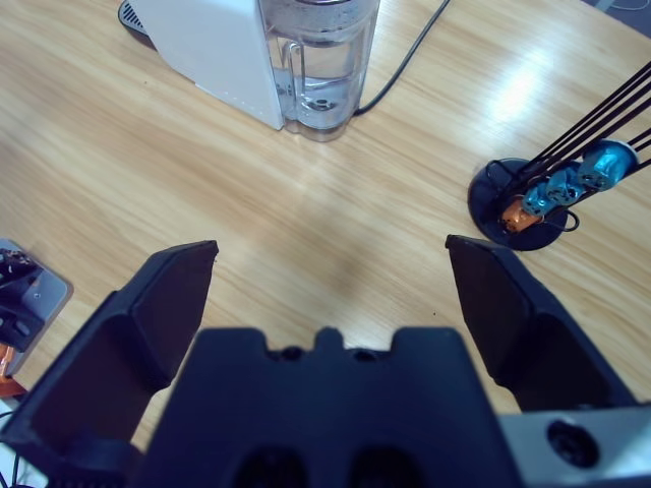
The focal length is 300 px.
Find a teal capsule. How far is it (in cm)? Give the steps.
Position in the image: (608, 160)
Edges: (588, 147), (620, 179)
Size in the image = sqrt((620 - 588)^2 + (179 - 147)^2) = 45 px
Physical size: about 3.1 cm
Depth = focal length * physical size / size in the image = 300 * 3.1 / 45 = 20.7 cm
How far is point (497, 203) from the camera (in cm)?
33.4
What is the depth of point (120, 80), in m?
0.373
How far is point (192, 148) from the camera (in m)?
0.355
